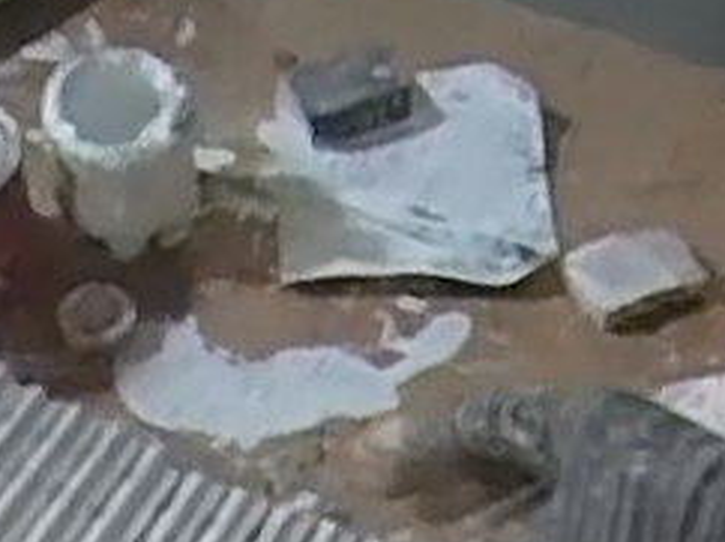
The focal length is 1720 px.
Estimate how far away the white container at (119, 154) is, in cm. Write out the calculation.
Edge pixels: (121, 47), (121, 260)
Actual span ≈ 9.1 cm
Span in pixels = 260 − 47 = 213 px
Depth = focal length × actual span / span in pixels = 1720 × 9.1 / 213 = 73.5 cm
